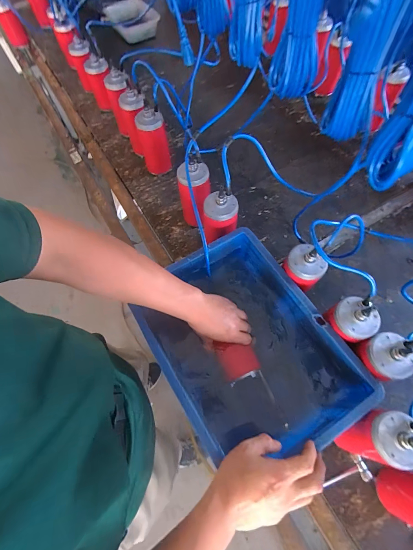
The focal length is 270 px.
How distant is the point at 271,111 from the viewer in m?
0.960

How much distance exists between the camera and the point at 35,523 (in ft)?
0.597

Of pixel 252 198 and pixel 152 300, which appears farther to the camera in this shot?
pixel 252 198

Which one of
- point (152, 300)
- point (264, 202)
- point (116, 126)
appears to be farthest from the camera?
point (116, 126)

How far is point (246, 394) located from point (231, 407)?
38mm

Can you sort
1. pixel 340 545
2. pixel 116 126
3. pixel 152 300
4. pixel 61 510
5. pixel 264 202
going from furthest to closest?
1. pixel 116 126
2. pixel 264 202
3. pixel 340 545
4. pixel 152 300
5. pixel 61 510

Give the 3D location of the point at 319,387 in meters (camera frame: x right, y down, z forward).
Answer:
(0.211, 0.210, 0.502)

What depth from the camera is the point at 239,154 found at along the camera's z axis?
2.531 feet

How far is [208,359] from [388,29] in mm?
542

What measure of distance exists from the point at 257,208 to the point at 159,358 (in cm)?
50.6

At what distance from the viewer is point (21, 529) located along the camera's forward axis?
0.174 meters

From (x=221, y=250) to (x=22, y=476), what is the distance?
0.462 meters

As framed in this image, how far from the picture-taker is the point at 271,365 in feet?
1.759

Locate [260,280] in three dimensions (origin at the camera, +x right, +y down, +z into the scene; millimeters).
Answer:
(113, 12, 567)

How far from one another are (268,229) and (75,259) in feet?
1.759

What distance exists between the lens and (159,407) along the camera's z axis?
1.268 meters

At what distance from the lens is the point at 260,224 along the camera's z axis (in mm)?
751

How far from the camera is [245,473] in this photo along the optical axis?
1.151ft

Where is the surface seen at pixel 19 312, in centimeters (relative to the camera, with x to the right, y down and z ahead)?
(-18.2, 3.7, 25.7)

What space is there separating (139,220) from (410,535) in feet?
2.912

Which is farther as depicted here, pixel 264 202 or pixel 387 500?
pixel 264 202

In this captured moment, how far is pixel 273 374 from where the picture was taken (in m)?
0.530
